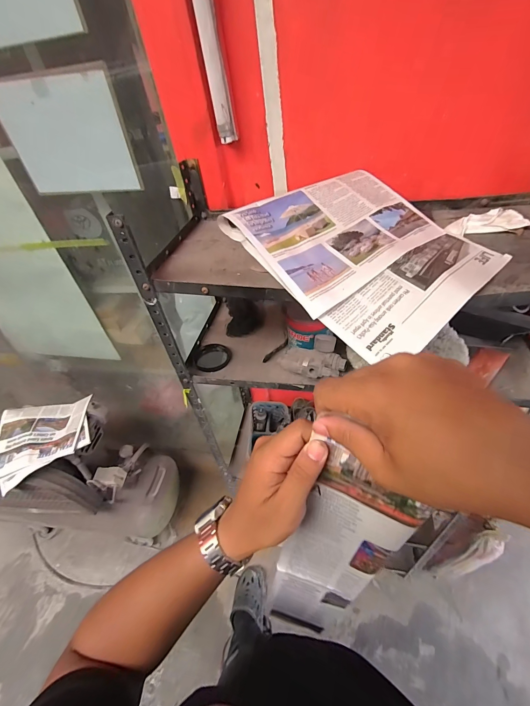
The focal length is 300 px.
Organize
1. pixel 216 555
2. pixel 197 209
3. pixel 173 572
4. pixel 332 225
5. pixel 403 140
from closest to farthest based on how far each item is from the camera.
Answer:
pixel 216 555 < pixel 173 572 < pixel 332 225 < pixel 403 140 < pixel 197 209

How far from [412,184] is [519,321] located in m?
0.349

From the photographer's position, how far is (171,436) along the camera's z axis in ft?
5.295

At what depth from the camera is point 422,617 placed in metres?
1.155

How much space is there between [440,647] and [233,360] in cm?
134.8

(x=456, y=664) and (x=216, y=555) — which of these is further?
(x=456, y=664)

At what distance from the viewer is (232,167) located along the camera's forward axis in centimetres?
64.3

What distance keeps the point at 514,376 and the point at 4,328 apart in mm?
1818

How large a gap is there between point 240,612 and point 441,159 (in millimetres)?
1565

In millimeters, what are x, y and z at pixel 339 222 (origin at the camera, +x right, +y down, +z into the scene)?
(120, -209, 493)

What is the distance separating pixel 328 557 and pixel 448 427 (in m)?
0.258

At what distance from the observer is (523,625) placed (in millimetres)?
1121

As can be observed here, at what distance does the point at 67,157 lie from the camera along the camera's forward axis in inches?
29.85

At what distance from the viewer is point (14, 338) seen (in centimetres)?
139.1

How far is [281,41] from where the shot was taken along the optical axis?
19.75 inches

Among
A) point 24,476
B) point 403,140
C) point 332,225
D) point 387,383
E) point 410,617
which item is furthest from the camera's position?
point 410,617

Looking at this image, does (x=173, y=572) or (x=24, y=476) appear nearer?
(x=173, y=572)

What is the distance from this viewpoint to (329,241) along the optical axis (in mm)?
471

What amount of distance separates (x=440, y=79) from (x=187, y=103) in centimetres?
43.7

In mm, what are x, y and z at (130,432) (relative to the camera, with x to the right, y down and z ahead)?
(-662, 393, 1482)

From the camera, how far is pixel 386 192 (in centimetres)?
55.2

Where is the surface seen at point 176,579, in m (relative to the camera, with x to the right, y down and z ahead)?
(-0.088, 0.227, 0.298)

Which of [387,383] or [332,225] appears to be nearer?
[387,383]
